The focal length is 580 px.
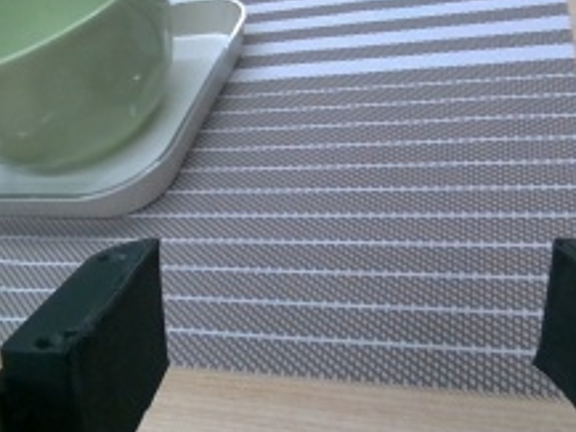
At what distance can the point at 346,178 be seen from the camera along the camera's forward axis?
21.5 centimetres

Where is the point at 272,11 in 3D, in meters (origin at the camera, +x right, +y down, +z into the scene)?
(-0.009, -0.113, 0.323)

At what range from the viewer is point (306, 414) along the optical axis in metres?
0.155

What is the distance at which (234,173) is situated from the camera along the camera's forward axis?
0.233m

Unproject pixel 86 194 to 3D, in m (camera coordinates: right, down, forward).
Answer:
(-0.075, -0.008, 0.217)

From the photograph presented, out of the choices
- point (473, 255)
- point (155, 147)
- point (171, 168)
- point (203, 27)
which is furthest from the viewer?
point (203, 27)

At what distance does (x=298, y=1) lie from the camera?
0.324 metres

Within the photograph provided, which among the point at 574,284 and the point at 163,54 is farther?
the point at 163,54

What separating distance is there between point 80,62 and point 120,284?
0.479ft

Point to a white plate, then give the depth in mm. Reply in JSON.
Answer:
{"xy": [136, 186], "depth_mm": 217}

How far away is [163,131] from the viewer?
261 mm

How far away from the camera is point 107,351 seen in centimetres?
7.6

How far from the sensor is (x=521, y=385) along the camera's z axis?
145 millimetres

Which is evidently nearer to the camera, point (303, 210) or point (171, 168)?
point (303, 210)

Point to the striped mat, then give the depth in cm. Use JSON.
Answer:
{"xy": [383, 162], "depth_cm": 21.6}

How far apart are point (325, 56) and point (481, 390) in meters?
0.182

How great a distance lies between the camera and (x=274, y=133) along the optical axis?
0.801ft

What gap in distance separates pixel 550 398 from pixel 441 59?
6.29 inches

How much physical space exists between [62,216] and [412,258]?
0.138 meters
